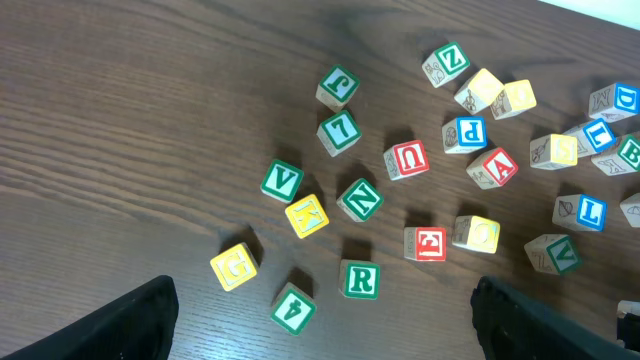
quick check: the green block at (283, 179) left or right of the tool tip left
The red-lettered cube at (405, 156), the yellow block at (305, 213): which is nearer to the fingertips? the yellow block
Distance from the jaw tips to the green block at (283, 179) along the approach axis? 0.189 m
